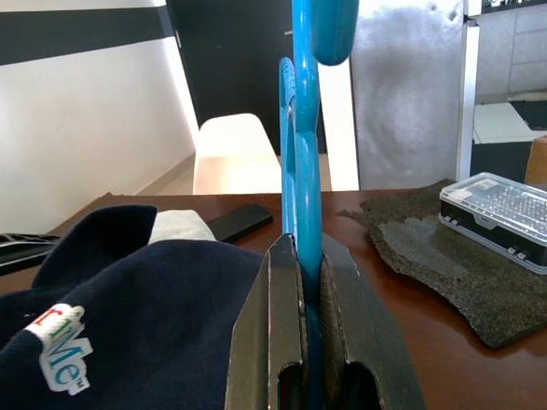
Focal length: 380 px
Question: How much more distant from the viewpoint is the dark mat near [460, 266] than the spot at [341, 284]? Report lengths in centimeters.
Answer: 33.2 centimetres more distance.

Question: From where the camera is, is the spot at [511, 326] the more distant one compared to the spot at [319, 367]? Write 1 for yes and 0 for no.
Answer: 1

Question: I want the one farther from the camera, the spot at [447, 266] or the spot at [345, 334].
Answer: The farther one is the spot at [447, 266].

